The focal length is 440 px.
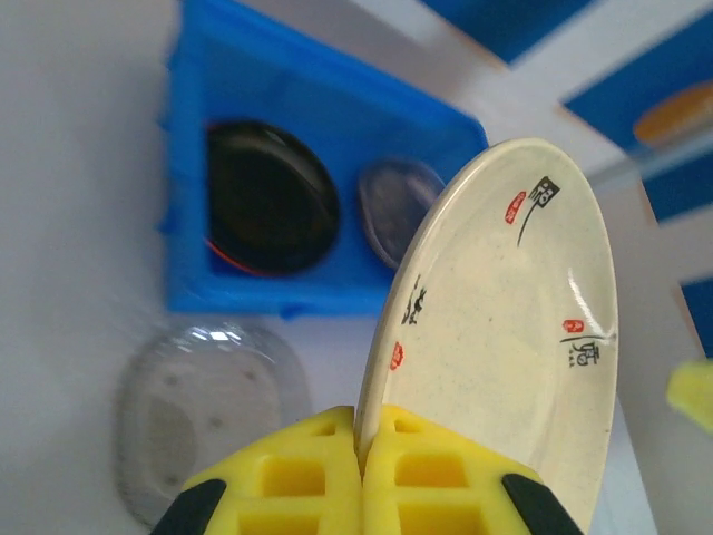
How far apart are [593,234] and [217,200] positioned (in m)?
0.28

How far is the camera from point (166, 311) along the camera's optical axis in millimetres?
325

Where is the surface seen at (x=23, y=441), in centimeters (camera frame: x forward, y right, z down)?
(25.1, -19.3, 10.1)

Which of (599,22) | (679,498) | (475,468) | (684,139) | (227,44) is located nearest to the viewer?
(475,468)

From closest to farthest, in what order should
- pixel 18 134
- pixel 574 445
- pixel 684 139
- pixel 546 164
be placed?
1. pixel 546 164
2. pixel 574 445
3. pixel 18 134
4. pixel 684 139

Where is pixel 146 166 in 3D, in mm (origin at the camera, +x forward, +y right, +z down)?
(353, -171, -81)

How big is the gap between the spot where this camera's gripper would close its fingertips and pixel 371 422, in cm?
1.9

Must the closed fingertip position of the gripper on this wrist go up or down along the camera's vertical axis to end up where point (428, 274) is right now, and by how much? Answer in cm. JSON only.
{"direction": "up", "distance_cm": 3.3}

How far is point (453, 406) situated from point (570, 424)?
0.235 feet

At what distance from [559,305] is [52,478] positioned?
29.1 centimetres

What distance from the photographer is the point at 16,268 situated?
0.28m

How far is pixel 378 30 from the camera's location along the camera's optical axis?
0.51m

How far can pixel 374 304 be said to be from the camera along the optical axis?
1.089 ft

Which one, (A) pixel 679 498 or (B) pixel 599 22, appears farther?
(A) pixel 679 498

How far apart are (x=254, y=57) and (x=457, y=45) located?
0.28 meters

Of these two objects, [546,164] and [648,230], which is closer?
[546,164]

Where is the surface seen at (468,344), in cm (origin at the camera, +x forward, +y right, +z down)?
(13.6, 3.5, 2.4)

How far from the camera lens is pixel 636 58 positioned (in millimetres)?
590

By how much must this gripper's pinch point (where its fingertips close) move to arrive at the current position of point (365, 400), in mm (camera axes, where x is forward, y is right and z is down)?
(-16, 0, -11)

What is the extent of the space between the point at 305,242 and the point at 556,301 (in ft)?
0.85

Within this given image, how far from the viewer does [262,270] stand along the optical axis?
35.0 cm

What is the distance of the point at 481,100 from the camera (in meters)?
0.64

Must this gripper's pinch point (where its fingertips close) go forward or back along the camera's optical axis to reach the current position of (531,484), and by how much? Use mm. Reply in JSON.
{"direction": "back", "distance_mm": 33}

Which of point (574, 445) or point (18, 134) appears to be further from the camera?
point (18, 134)

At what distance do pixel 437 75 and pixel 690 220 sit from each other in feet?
1.73

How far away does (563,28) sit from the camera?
531 millimetres

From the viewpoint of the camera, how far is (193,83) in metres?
0.29
